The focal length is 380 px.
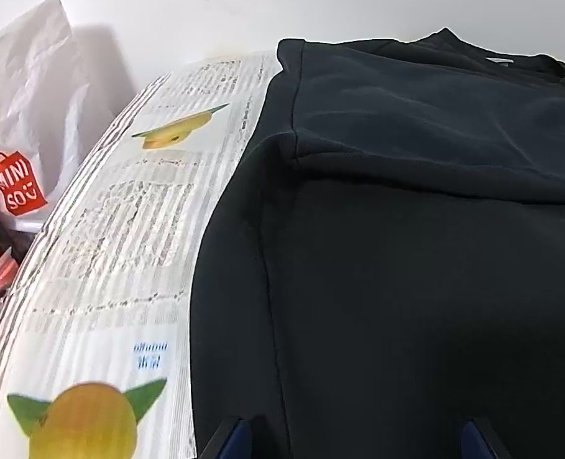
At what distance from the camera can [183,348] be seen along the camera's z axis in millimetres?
154

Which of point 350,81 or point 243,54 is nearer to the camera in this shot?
point 350,81

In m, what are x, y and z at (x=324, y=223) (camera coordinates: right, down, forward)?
(0.020, -0.003, 0.186)

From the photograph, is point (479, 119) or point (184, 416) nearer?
point (184, 416)

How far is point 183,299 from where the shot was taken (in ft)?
0.57

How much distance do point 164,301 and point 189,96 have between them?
26.2cm

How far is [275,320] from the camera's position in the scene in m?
0.14

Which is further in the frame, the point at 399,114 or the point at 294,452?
the point at 399,114

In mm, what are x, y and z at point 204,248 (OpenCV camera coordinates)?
(-34, 7, 166)

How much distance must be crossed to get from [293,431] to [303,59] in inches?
12.88

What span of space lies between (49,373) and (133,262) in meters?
0.07

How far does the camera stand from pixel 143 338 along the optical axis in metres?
0.16

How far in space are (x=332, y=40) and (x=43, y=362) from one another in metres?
0.47

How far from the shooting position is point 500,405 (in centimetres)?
10.6

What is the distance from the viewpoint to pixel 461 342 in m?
0.13

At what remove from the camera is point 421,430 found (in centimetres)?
10.5

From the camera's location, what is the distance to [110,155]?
0.976 ft

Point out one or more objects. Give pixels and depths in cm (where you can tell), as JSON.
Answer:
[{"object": "white Miniso bag", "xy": [20, 129]}, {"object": "printed mango cloth", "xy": [114, 241], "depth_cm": 21.3}]
